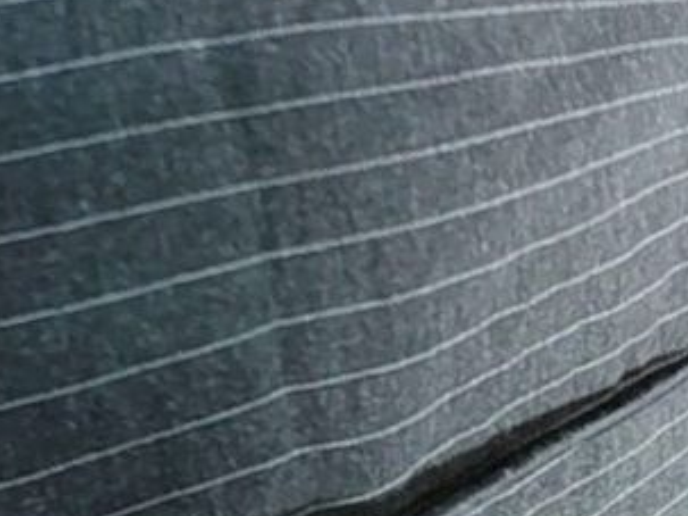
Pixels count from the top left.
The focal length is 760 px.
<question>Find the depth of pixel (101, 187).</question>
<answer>The depth is 10.7 cm.</answer>
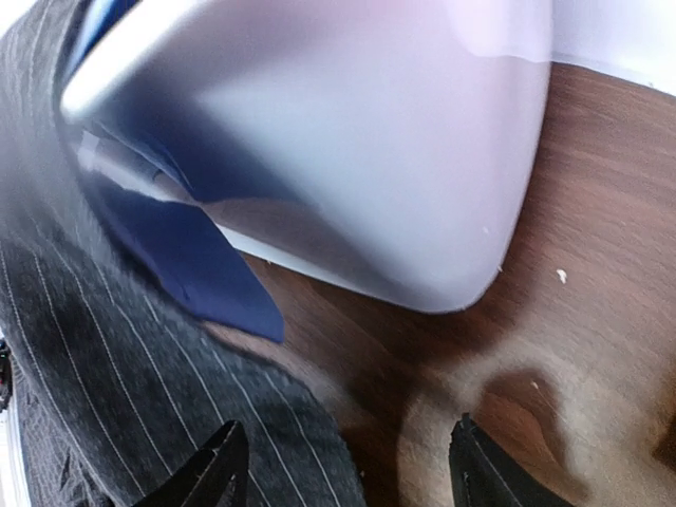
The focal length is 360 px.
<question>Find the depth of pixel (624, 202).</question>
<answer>The depth is 14.9 cm.</answer>
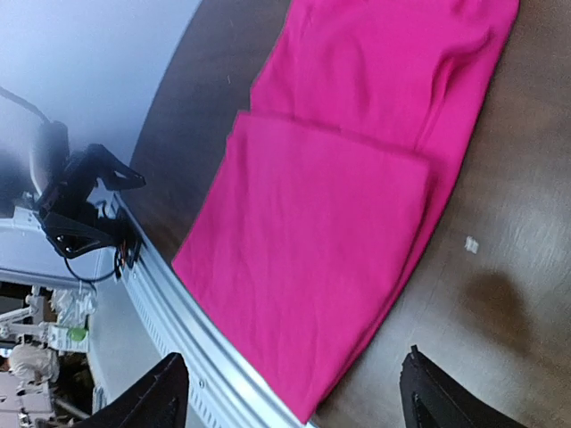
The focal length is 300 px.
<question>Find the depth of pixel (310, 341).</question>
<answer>The depth is 20.8 cm.</answer>
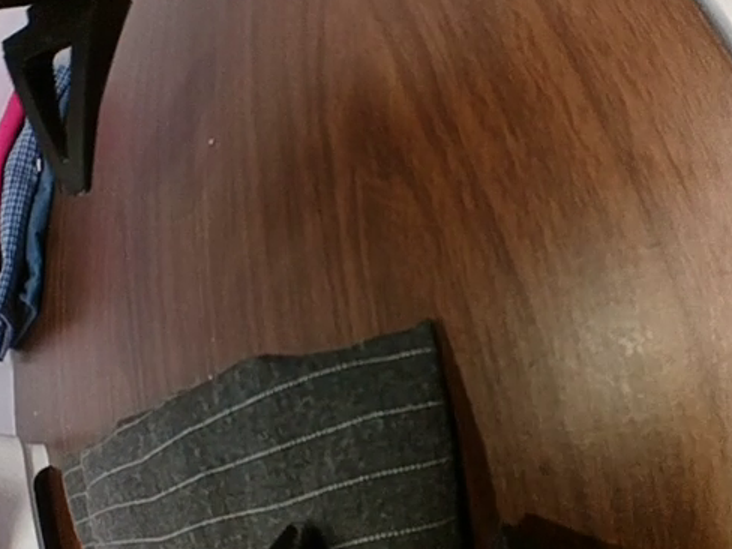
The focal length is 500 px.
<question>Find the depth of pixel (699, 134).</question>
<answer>The depth is 7.7 cm.</answer>
